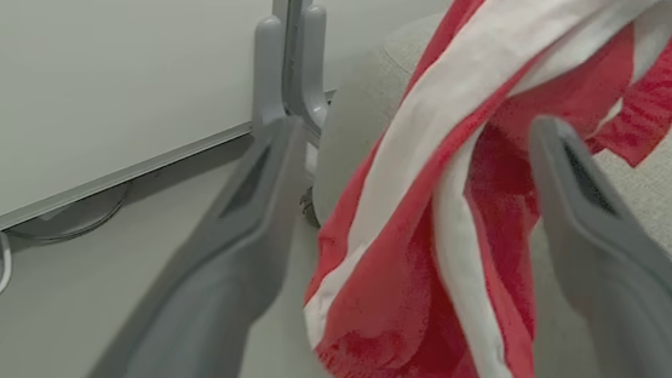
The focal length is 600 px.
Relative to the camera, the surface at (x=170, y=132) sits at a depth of 79.0 centimetres.
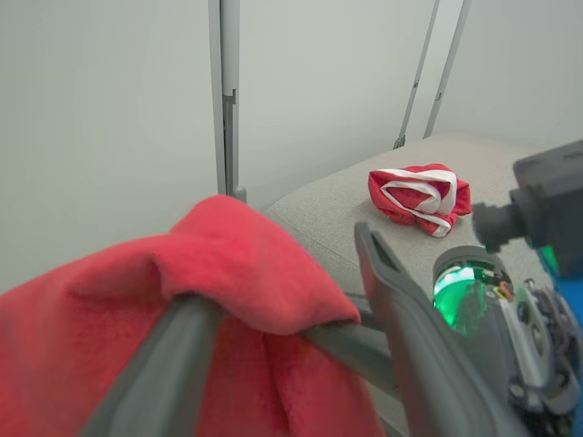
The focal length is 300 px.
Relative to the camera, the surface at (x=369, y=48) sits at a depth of 98.7 centimetres.
